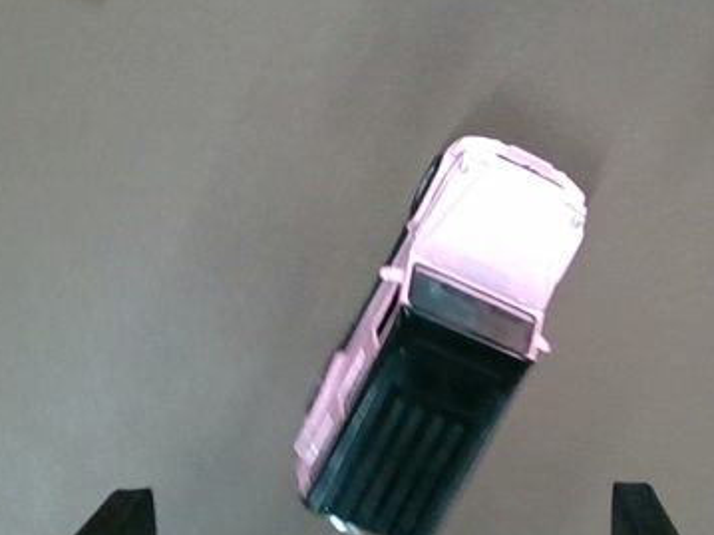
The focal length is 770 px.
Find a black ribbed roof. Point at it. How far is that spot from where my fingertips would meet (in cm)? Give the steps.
Where the fingertips would meet: at (389, 502), depth ≈ 16.4 cm
Black ribbed roof: at (416, 432), depth ≈ 23.0 cm
Ahead = object depth - fingertip depth = 23.0 - 16.4 = 6.6 cm
Right of the fingertips ≈ 0.4 cm
Down from the fingertips ≈ 0.4 cm
Straight-line distance = √(ahead² + right² + down²) = √(6.6² + 0.4² + 0.4²) = 6.6 cm
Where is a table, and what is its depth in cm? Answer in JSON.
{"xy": [233, 84], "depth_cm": 24.7}
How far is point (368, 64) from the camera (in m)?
0.249
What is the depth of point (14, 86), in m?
0.243
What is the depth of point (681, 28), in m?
0.252
